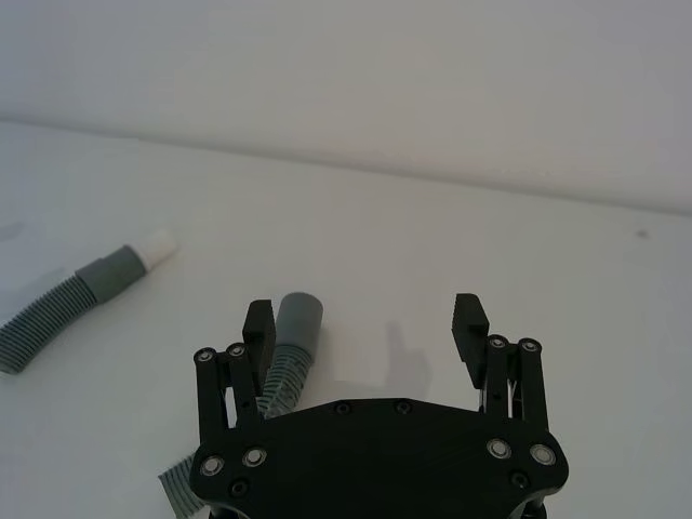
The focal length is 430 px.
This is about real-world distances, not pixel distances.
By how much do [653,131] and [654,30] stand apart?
0.278 feet

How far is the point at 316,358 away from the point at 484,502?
0.183m

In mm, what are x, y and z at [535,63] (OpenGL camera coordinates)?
(146, 153, -329)

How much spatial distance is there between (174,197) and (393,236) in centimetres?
20.1

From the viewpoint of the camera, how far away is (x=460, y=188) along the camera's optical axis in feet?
1.288

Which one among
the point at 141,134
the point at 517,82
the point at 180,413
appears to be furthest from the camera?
the point at 141,134

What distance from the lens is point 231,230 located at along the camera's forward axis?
0.353 metres

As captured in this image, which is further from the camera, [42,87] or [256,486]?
[42,87]

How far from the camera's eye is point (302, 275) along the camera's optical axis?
1.041ft

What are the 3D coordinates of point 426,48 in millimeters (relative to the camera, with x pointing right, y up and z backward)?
(62, 168, -336)

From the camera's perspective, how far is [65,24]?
38.7 cm

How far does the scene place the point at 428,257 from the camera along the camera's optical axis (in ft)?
1.084

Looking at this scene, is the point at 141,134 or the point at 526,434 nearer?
the point at 526,434

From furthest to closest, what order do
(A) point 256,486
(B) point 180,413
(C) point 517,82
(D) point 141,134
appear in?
(D) point 141,134 > (C) point 517,82 > (B) point 180,413 > (A) point 256,486

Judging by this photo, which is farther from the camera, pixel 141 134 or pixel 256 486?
pixel 141 134

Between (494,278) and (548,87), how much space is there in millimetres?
165

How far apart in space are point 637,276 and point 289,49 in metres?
0.336

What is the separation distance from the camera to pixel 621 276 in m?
0.317

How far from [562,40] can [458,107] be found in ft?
0.296

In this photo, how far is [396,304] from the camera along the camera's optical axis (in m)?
0.299

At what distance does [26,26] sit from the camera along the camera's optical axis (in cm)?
39.7

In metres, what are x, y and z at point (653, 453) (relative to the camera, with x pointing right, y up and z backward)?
(0.170, -0.108, -0.234)

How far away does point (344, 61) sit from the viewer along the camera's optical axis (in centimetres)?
36.3
